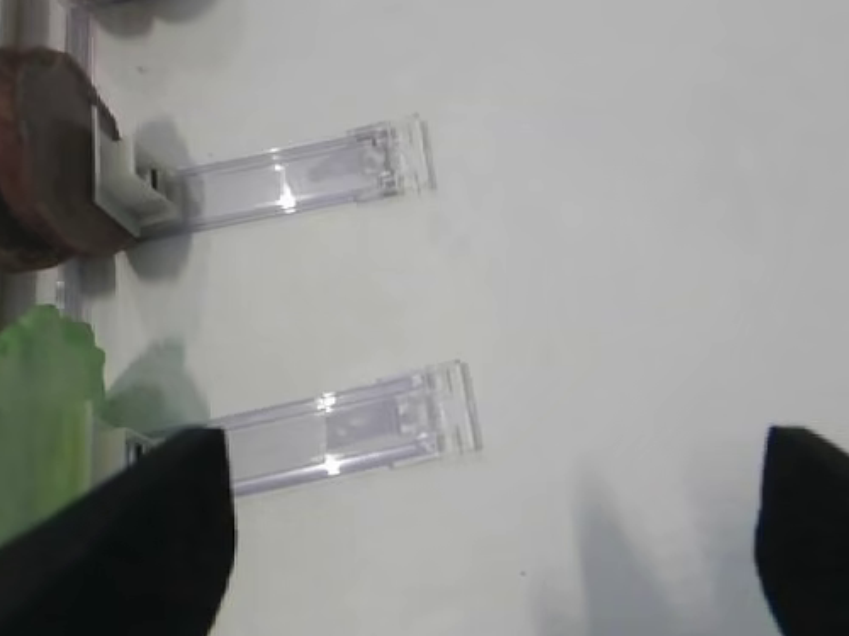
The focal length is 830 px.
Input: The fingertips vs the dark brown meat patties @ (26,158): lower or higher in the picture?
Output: lower
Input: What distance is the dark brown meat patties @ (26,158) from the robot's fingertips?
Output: 26 centimeters
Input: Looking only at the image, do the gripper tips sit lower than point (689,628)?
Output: no
